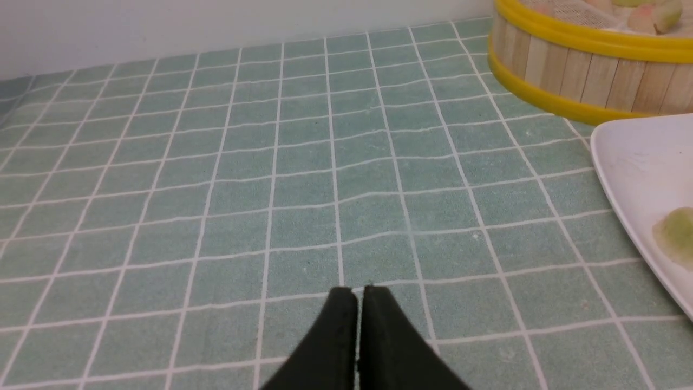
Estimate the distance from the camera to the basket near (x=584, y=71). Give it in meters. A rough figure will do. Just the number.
0.36

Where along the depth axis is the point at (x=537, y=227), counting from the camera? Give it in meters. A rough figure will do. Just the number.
0.31

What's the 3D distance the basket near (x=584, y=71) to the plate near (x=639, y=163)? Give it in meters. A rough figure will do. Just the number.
0.08

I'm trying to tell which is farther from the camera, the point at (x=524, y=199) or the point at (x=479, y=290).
point at (x=524, y=199)

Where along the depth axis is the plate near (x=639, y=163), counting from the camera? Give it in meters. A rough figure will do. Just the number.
0.33

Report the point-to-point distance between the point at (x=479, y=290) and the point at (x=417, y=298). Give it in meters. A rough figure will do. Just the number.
0.04

